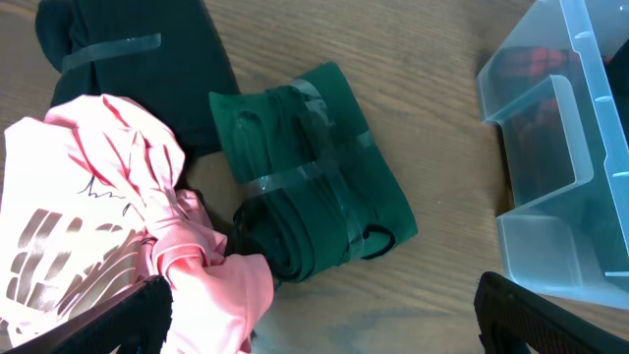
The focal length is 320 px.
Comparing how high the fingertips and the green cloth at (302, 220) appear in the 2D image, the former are lower.
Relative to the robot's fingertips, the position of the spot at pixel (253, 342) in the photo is lower.
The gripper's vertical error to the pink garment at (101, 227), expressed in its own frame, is 5.7 cm down.
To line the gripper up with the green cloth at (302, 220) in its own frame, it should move 1.0 cm to the left and 5.9 cm down.
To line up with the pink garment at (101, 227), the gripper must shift left.
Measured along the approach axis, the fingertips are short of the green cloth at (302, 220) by 12.5 cm.
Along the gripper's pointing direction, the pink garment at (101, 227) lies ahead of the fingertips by 11.3 cm.
